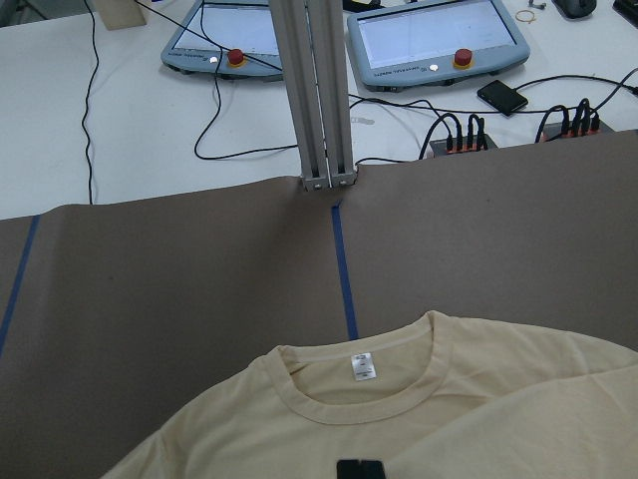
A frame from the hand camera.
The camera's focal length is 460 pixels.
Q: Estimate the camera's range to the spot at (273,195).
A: Estimated at 23.4 inches.
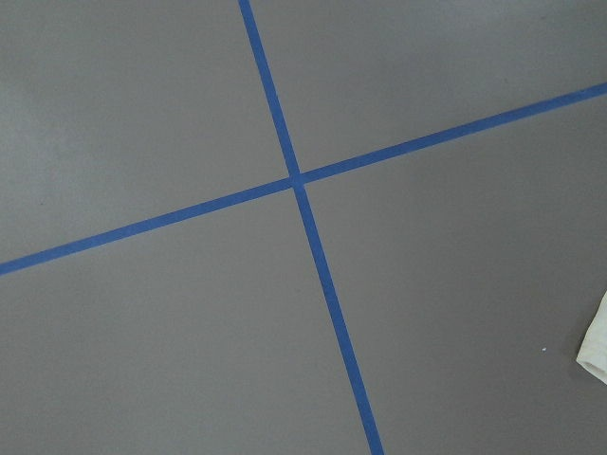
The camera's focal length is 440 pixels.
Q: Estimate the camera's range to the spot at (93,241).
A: Estimated at 15.7 inches.
